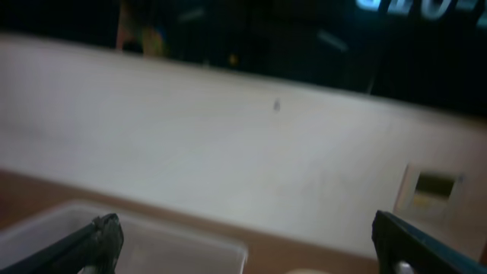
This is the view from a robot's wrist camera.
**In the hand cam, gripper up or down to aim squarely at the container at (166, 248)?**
down

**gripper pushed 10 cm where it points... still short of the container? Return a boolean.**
true

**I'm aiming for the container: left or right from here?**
left

